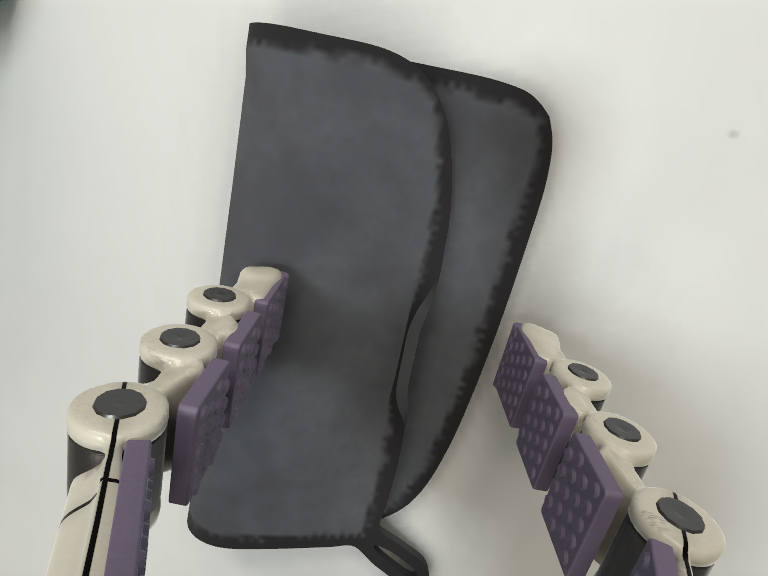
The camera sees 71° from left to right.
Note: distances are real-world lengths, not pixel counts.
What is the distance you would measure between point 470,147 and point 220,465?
133mm

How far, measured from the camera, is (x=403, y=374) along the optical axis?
7.04 inches

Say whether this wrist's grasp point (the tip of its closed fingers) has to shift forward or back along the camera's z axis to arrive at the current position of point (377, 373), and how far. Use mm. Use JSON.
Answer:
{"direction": "forward", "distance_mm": 32}

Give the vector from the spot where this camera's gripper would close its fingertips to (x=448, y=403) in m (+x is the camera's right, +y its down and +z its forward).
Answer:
(0.020, 0.022, 0.038)

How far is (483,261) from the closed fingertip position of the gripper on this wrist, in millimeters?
47

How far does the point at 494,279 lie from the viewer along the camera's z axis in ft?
0.57

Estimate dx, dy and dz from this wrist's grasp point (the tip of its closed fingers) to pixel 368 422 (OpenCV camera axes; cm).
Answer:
(-0.8, 2.9, 4.0)

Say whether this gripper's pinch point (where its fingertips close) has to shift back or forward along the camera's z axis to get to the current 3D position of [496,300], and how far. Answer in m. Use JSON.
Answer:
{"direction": "forward", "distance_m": 0.025}

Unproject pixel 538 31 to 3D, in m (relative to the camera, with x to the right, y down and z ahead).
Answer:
(0.045, -0.075, 0.156)

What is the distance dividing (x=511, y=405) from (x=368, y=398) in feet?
0.18

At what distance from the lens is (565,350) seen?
17.8cm

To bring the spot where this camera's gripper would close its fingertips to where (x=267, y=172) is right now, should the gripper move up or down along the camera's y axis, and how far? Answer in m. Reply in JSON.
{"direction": "up", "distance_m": 0.052}

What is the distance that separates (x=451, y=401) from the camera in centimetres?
18.6

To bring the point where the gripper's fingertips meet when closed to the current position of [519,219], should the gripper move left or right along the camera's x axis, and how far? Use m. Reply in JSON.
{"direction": "right", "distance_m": 0.039}

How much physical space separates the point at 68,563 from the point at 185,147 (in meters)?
0.15

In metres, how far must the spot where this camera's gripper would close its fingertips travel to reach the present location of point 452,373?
0.04

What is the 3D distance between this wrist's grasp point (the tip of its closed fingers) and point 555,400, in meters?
0.04

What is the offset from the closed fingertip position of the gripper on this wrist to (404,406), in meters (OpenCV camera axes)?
(0.004, 0.022, 0.036)

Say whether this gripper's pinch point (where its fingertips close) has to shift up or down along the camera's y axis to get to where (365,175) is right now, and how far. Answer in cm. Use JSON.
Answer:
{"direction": "up", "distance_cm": 5.2}

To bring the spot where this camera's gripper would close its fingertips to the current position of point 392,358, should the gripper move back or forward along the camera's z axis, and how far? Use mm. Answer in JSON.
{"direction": "forward", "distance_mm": 32}
